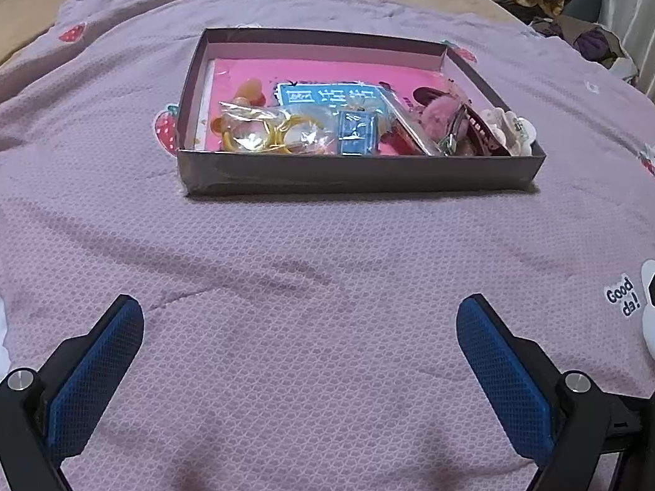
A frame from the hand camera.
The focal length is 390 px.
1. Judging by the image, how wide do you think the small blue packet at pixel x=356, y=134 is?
3.1 cm
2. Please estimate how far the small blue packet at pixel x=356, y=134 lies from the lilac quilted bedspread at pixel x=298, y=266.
11.0 cm
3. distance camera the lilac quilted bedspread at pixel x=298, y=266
23.0 cm
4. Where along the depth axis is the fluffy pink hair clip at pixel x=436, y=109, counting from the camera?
29.9 cm
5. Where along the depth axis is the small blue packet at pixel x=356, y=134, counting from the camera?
28.1 cm
